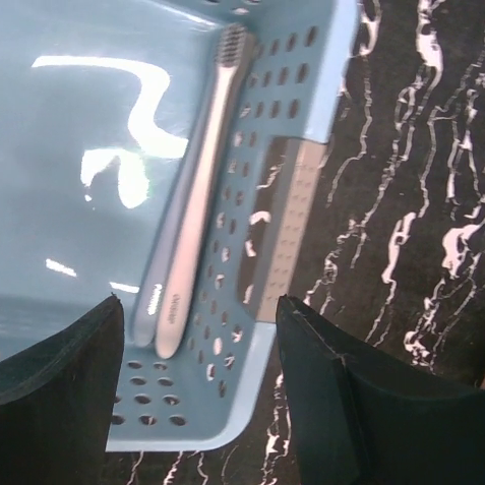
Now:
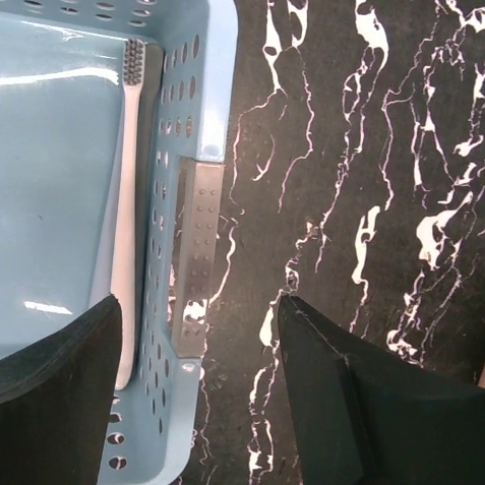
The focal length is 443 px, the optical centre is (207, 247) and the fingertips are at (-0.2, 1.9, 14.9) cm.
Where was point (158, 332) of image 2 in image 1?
[224, 301]
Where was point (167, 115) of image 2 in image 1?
[257, 99]
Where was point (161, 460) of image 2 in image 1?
[223, 419]
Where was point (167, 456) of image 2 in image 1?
[230, 415]
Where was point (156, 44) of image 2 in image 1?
[251, 33]
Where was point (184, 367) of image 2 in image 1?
[260, 331]
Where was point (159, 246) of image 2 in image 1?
[232, 220]
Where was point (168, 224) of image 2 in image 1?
[247, 199]
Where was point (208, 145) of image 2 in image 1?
[315, 127]
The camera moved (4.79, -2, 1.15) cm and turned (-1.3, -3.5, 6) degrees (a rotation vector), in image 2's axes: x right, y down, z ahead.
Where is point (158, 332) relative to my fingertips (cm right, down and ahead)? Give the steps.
Same point in image 1: (224, 301)
Lens distortion: small
Corrected for the turn = (224, 301) rotated by (1.3, 3.5, -6) degrees = (256, 288)
Disparity in x = 256 − 158 = 98 px
Pixels from centre = 256 − 207 = 49 px
Depth = (focal length × move right − pixels from centre × move ahead) ÷ disparity = (443 × 4.79 − 49 × 1.15) ÷ 98 = (2121.97 − 56.35) ÷ 98 = 2065.62 ÷ 98 = 21.1 cm
Right of the camera = (x − centre x) × depth ÷ focal length = (158 − 207) × 21.1 ÷ 443 = -2.3 cm
Down from the camera = (y − centre y) × depth ÷ focal length = (332 − 247) × 21.1 ÷ 443 = 4.0 cm
Offset = (right, down, depth) − fingertips = (-2.3, 4.0, 21.1) − (-0.2, 1.9, 14.9) = (-2.1, 2.1, 6.2) cm
Would closing now pinch that exact spot? no
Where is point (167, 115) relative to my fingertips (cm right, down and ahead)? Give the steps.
Same point in image 1: (257, 99)
Lens distortion: small
Corrected for the turn = (257, 99) rotated by (1.3, 3.5, -6) degrees = (268, 81)
Disparity in x = 268 − 167 = 101 px
Pixels from centre = 268 − 207 = 61 px
Depth = (focal length × move right − pixels from centre × move ahead) ÷ disparity = (443 × 4.79 − 61 × 1.15) ÷ 101 = (2121.97 − 70.15) ÷ 101 = 2051.82 ÷ 101 = 20.3 cm
Right of the camera = (x − centre x) × depth ÷ focal length = (167 − 207) × 20.3 ÷ 443 = -1.8 cm
Down from the camera = (y − centre y) × depth ÷ focal length = (115 − 247) × 20.3 ÷ 443 = -6.0 cm
Offset = (right, down, depth) − fingertips = (-1.8, -6.0, 20.3) − (-0.2, 1.9, 14.9) = (-1.6, -7.9, 5.4) cm
Would closing now pinch that exact spot? no
